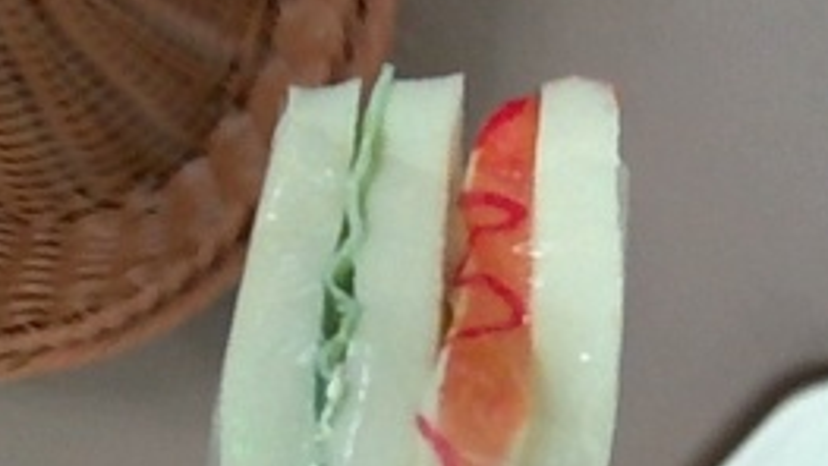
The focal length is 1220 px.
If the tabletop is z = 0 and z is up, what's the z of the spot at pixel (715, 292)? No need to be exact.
0 centimeters
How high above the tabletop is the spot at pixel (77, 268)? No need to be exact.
3 centimeters
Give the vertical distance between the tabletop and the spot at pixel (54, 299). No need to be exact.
4 centimeters
